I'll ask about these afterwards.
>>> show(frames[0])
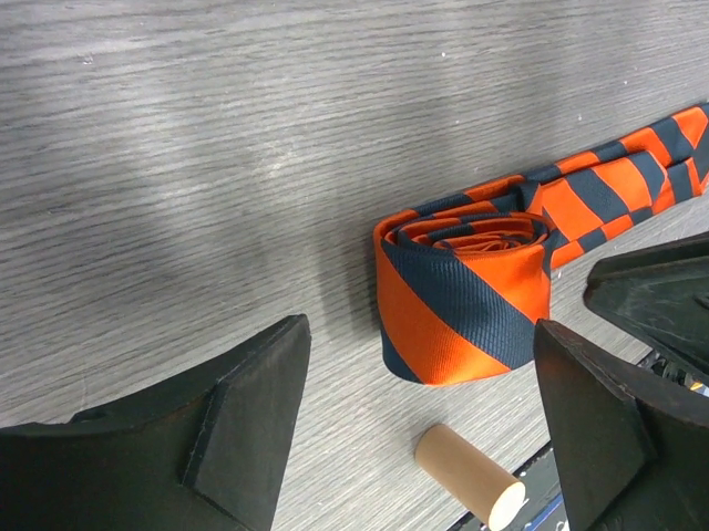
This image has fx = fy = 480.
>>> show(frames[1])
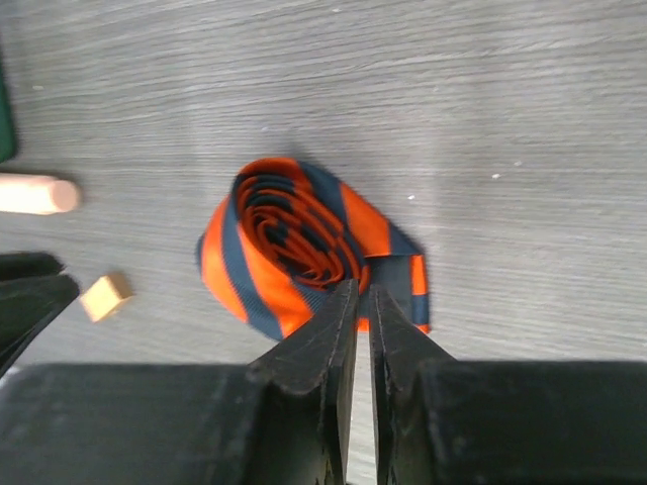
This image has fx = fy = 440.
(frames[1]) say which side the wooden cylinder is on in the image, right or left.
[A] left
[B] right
A
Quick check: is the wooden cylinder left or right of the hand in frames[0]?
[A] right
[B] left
A
